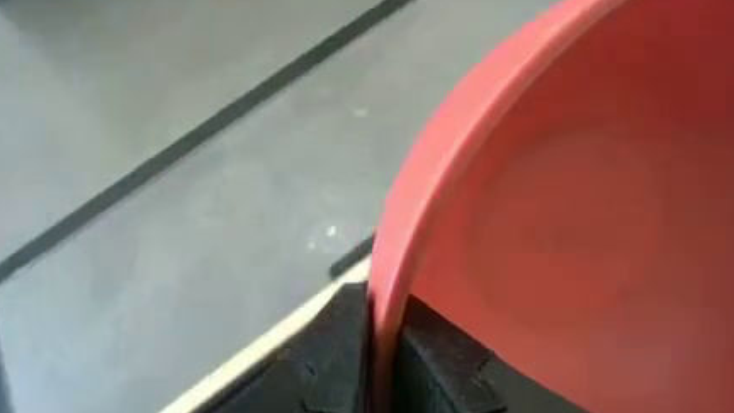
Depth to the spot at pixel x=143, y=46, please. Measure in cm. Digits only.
206.5

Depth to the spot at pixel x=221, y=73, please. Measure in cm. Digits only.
188.9

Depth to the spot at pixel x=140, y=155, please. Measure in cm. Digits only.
178.9

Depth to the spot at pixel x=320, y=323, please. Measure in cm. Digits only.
8.5

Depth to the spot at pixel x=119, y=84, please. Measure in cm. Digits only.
199.5

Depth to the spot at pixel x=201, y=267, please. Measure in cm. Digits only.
150.6

